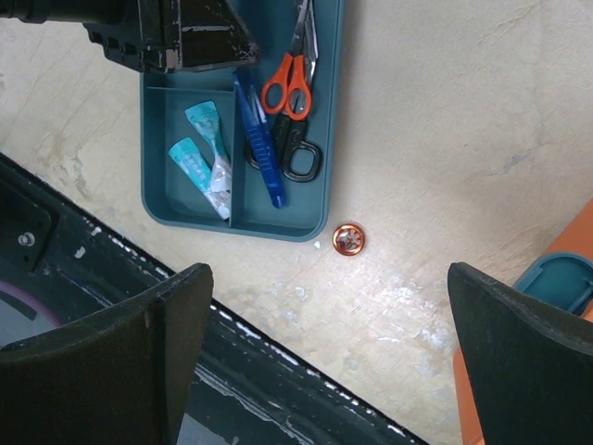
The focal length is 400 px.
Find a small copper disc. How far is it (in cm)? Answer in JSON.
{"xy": [348, 237], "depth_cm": 32.5}
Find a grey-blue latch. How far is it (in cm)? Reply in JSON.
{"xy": [563, 279], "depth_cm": 19.9}
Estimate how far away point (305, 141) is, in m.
0.319
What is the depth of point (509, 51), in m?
0.281
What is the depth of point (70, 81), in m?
0.354
